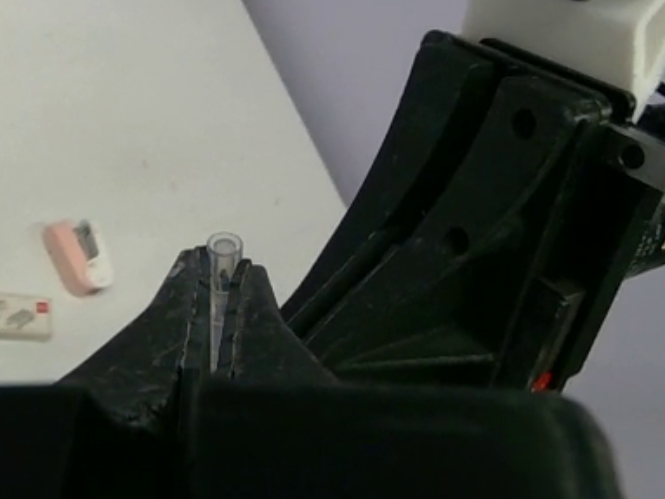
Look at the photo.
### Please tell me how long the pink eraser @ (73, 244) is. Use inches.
2.5 inches

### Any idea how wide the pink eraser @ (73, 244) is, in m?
0.044 metres

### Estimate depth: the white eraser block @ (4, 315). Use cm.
49.4 centimetres

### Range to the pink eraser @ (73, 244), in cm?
55.3 centimetres

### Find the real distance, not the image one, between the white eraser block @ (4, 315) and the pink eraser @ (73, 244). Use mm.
84 millimetres

